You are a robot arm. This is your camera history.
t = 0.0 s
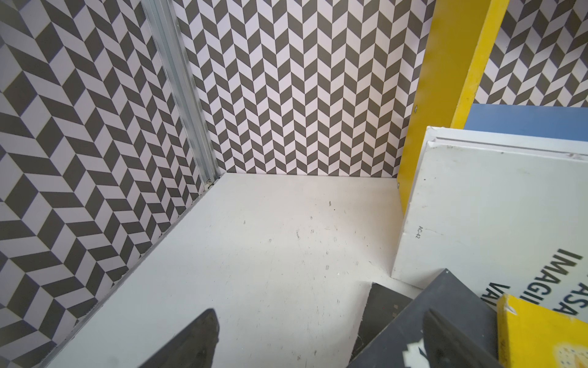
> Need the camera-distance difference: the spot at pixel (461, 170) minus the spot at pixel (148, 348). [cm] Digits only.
-3.6
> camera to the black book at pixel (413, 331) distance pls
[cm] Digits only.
16.0
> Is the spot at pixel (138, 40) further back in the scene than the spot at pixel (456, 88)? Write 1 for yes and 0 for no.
1
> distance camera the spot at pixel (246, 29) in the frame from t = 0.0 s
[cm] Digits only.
36.8
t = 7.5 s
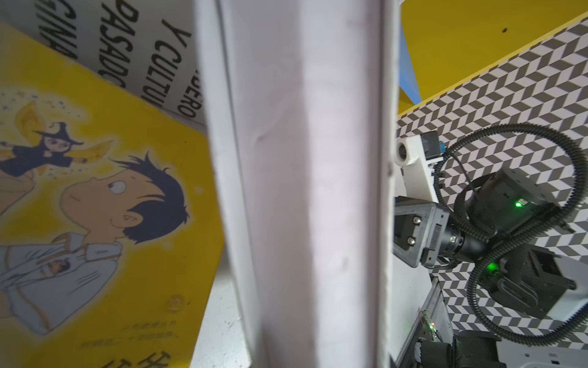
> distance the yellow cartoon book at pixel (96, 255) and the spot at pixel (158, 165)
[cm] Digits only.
5.5
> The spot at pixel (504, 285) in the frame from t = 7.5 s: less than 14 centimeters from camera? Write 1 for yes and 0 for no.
0
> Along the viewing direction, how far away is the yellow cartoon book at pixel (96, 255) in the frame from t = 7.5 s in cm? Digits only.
10.4
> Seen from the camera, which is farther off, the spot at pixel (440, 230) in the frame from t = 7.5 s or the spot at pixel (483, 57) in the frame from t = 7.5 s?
spot at pixel (483, 57) in the frame from t = 7.5 s
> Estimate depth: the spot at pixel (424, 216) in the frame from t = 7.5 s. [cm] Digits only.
21.0
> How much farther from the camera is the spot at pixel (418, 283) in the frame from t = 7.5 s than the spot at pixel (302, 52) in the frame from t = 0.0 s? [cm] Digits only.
17.8
